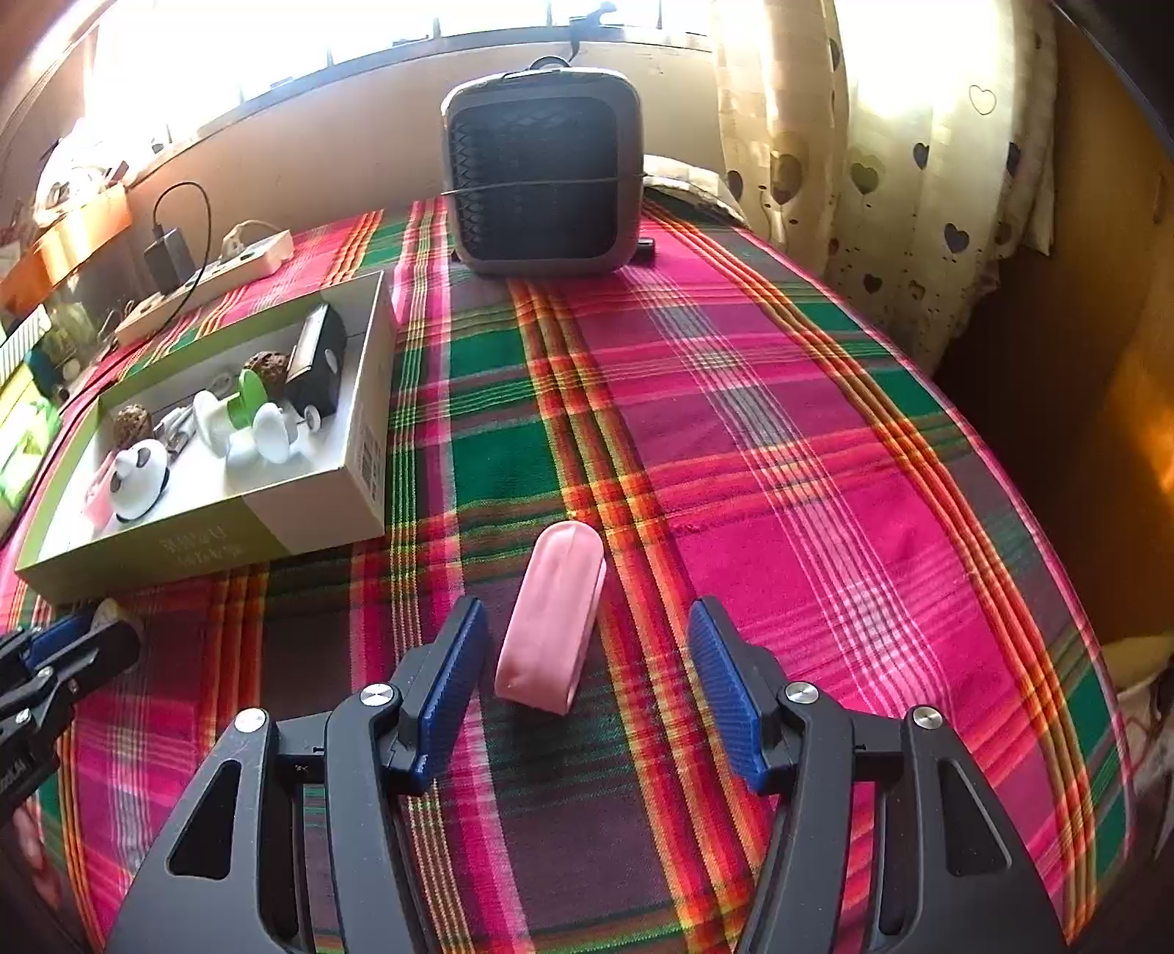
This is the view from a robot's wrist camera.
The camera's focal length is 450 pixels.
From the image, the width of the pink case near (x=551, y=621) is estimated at 2.0 centimetres.
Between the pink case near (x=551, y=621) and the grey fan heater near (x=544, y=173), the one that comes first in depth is the pink case.
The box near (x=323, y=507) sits 12.2 centimetres from the camera.
